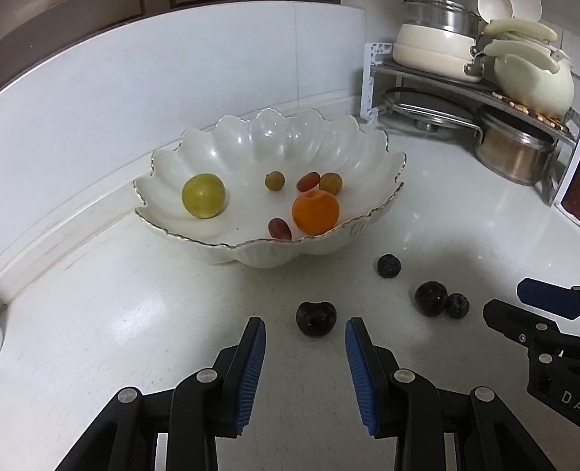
**Give me the depth of the blueberry at (x=389, y=265).**
About 23.0 cm

**The yellow-green round fruit at (x=202, y=196) — depth?**
About 27.3 cm

**Tell me how far into the scene the spot at pixel (x=510, y=89) sits, measured from the camera.**
About 29.4 cm

**Depth difference? the steel pot at (x=513, y=153) vs. the dark plum at (x=316, y=319).**
About 13.7 cm

**Find the distance between the white scalloped bowl at (x=202, y=149) and the camera.**
About 35.0 cm

**What's the distance to the spot at pixel (x=376, y=407) from the camera position?**
About 6.4 cm

**Give me the depth of the spot at pixel (x=90, y=163).**
About 28.0 cm

